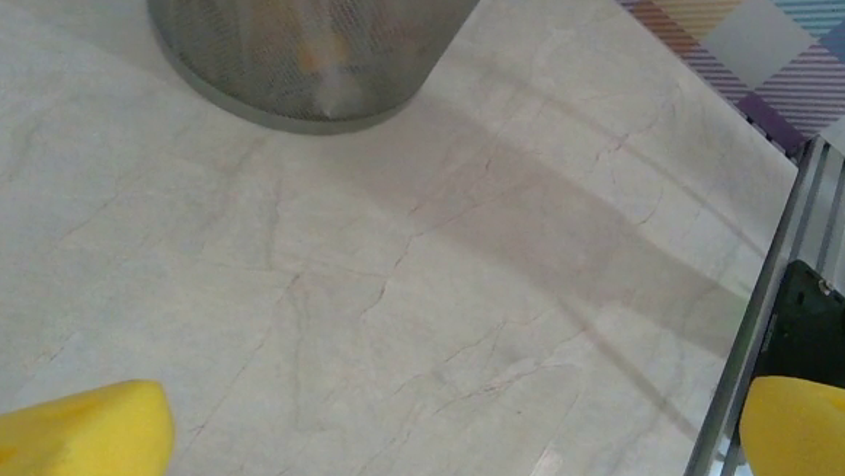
Prompt: Give the horizontal offset in the image from the fingertips to the bin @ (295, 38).
A) left: 3 inches
B) right: 3 inches
Response: A) left: 3 inches

Prompt: How far is the bin in front of your fingers, counting only the gripper's forward direction?
A) 16 inches
B) 10 inches
Response: B) 10 inches

